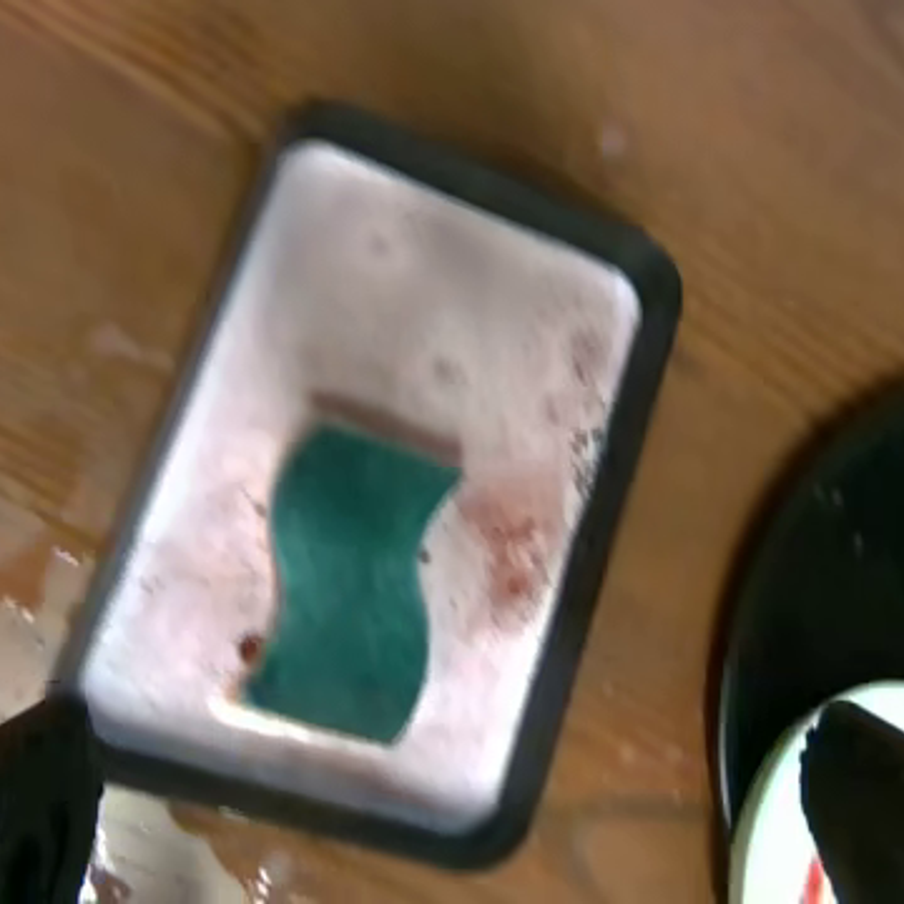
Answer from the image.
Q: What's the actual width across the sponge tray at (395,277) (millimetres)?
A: Roughly 188 millimetres.
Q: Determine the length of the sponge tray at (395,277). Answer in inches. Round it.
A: Estimated 11 inches.
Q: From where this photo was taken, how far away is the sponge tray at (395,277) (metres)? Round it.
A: Around 0.35 metres.
